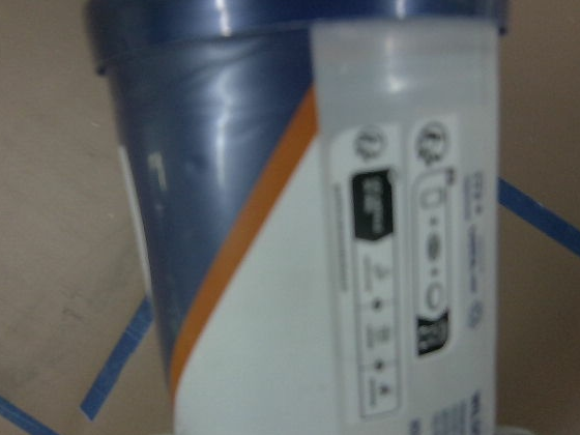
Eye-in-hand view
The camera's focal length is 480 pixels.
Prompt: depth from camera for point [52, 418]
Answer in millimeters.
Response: Point [52, 418] sits about 255 mm away.

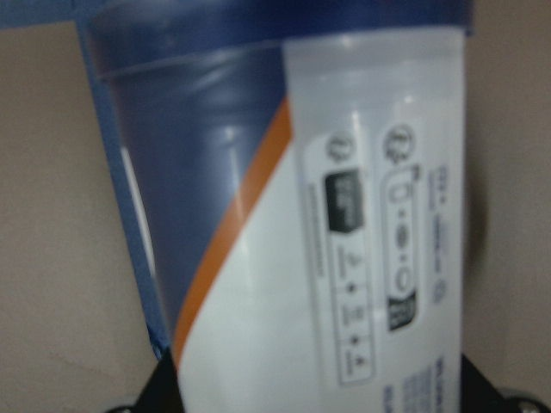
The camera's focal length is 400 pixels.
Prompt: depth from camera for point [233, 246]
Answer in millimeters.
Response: Point [233, 246] sits about 66 mm away.

